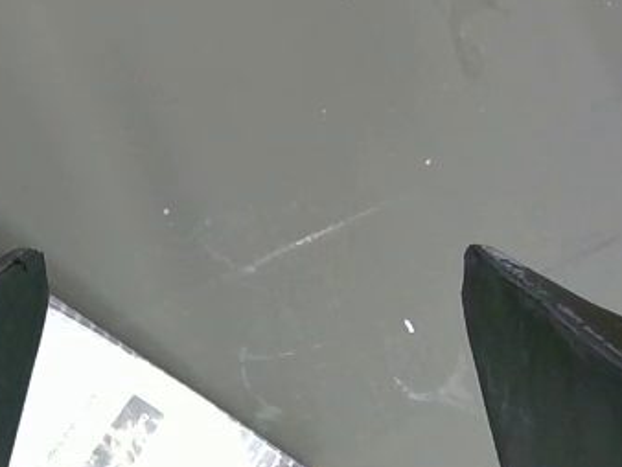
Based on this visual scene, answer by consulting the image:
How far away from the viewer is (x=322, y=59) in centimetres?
38.4

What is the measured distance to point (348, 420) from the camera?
37.9 cm

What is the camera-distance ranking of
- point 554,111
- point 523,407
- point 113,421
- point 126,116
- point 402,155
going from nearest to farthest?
point 523,407, point 113,421, point 126,116, point 402,155, point 554,111

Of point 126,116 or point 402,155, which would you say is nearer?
point 126,116

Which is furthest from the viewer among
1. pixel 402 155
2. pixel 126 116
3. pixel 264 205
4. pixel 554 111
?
pixel 554 111

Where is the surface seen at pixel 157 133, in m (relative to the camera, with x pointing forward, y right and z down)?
(0.349, -0.076, -0.050)

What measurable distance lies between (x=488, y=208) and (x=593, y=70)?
117 millimetres

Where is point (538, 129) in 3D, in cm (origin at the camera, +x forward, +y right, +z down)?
(43.1, 13.3, -6.2)

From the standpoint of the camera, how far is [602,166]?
0.446m

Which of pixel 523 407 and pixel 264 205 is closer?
pixel 523 407

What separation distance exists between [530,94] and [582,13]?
0.222ft

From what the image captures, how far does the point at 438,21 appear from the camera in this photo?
1.349 ft

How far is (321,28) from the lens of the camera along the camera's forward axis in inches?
15.13

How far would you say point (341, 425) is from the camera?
14.85 inches

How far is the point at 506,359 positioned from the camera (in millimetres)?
125

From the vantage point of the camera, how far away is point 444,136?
40.8 cm

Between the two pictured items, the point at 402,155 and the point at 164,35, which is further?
the point at 402,155

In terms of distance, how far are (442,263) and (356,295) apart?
2.14 inches

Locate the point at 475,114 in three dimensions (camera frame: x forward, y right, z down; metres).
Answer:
(0.416, 0.094, -0.068)

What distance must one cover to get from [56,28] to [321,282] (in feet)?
0.604

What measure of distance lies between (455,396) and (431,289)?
0.058m

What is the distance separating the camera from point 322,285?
14.86 inches

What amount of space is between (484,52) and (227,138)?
16.5cm
